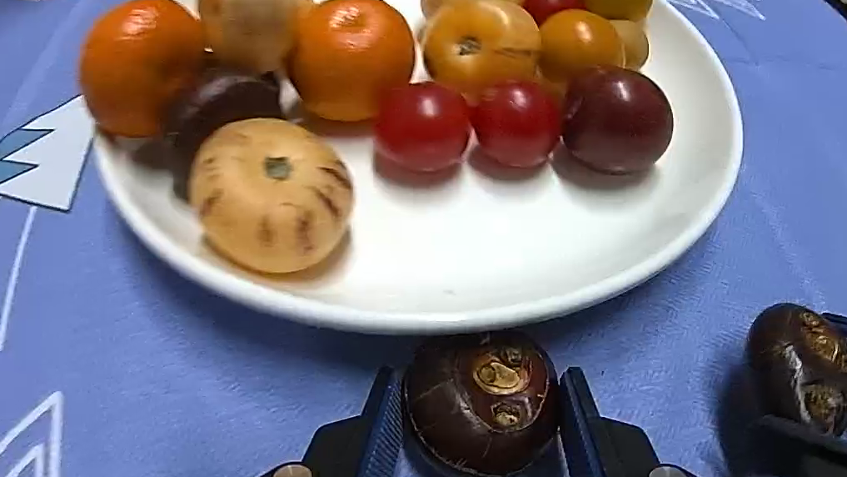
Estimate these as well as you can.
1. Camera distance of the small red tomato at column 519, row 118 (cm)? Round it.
16
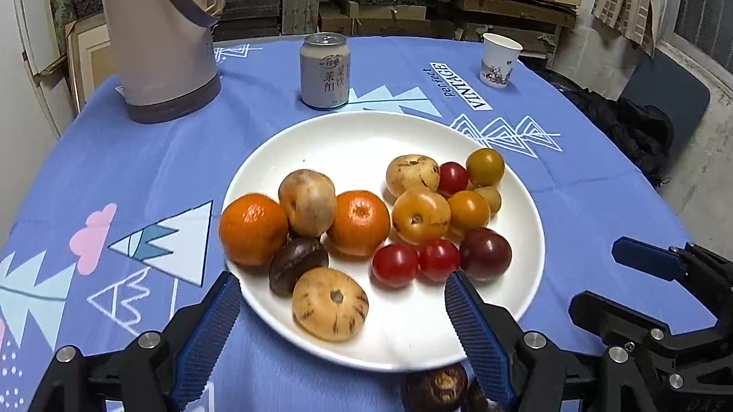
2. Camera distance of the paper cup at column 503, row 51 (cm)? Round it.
45
